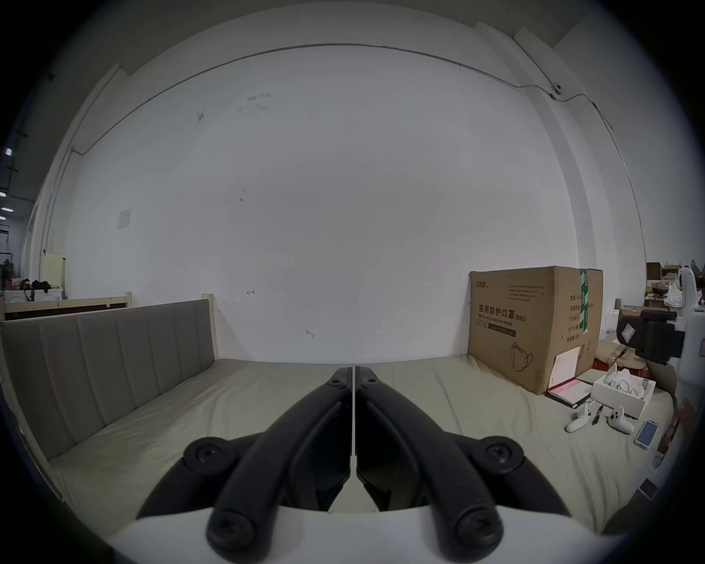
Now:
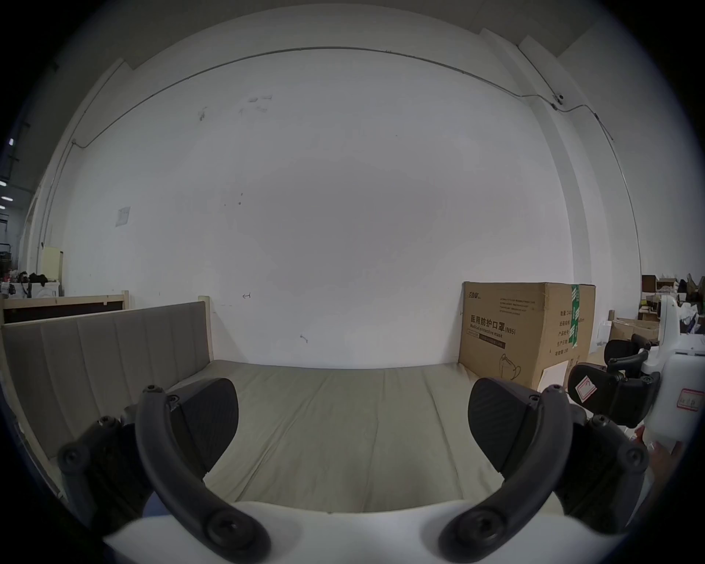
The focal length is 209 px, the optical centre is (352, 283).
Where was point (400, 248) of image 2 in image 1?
[405, 239]
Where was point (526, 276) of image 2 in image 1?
[532, 265]
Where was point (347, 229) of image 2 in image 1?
[350, 221]
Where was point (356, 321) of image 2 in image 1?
[363, 314]
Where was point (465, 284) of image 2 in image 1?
[472, 274]
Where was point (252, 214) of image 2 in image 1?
[254, 210]
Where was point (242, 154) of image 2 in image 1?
[242, 152]
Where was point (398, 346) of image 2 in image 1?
[406, 338]
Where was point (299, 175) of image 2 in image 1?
[301, 170]
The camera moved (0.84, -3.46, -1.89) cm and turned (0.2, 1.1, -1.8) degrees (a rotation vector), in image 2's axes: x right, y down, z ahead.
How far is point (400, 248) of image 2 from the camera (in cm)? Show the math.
In image 1: (405, 239)
Lens distortion: small
Corrected for the turn = (405, 239) rotated by (-0.2, -1.1, 1.8) degrees = (402, 242)
Parallax in y = 242 - 248 = -6 px, too small to triangulate
Estimated depth ≈ 113.2 cm
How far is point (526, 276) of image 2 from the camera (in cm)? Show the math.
In image 1: (532, 265)
Lens distortion: too large to triangulate
Estimated depth ≈ 117.8 cm
